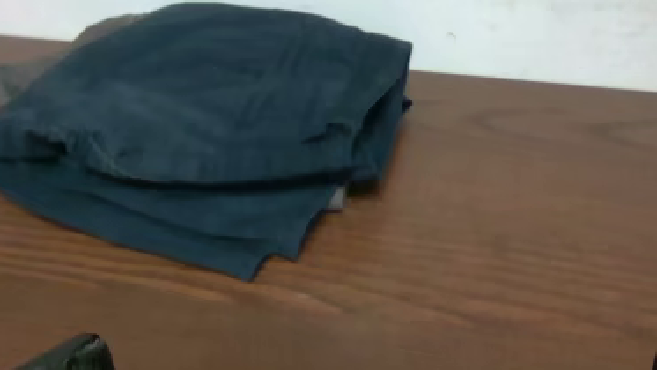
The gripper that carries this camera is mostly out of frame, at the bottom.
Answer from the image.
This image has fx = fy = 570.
**How far away is the fabric at (184, 140) from the hand's fingertips?
(a) 13 in
(b) 24 in
(c) 47 in**
a

